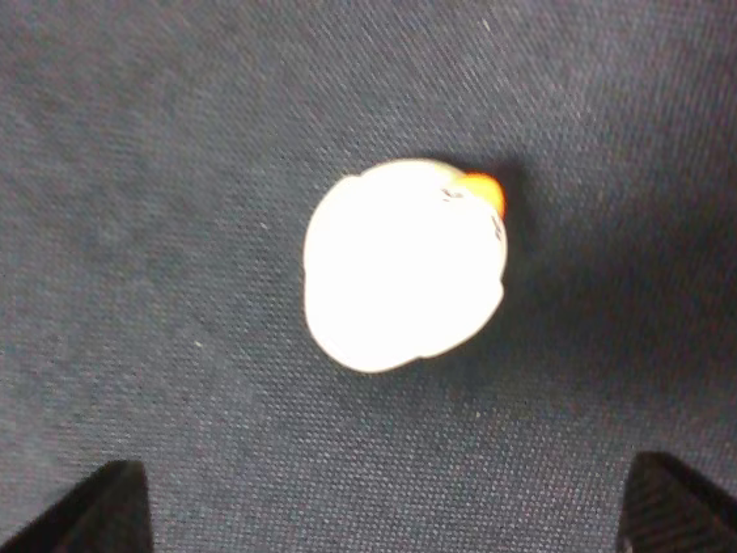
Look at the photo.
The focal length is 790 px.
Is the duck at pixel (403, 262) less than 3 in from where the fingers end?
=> yep
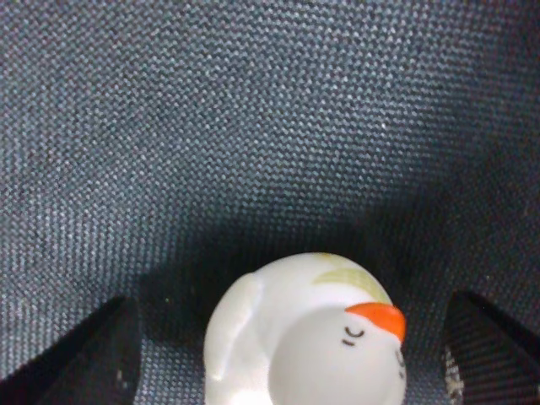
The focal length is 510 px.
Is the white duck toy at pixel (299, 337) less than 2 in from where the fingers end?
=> yep
